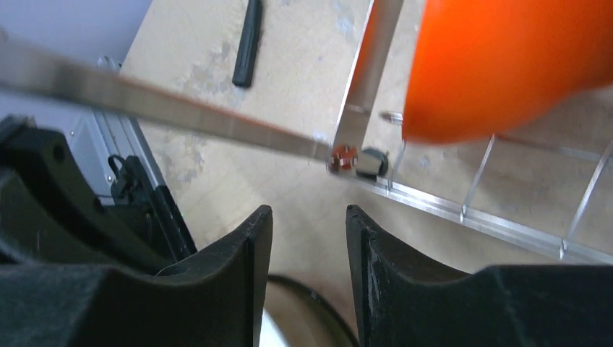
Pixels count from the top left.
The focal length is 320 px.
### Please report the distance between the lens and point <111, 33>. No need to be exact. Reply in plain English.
Estimated at 46 cm.

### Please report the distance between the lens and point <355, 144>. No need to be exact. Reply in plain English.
Estimated at 17 cm.

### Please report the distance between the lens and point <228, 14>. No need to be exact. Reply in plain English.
Estimated at 32 cm.

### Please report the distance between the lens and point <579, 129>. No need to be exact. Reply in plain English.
Estimated at 16 cm.

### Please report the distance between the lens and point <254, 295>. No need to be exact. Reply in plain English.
Estimated at 10 cm.

